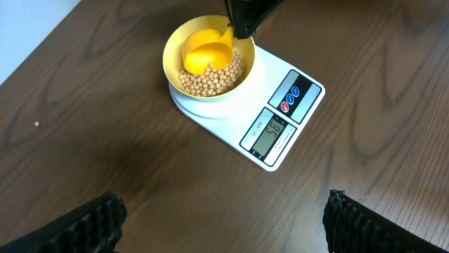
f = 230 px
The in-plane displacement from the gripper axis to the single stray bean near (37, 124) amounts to 310 mm to the left and 87 mm down.
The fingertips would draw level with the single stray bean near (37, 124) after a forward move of 263 mm.
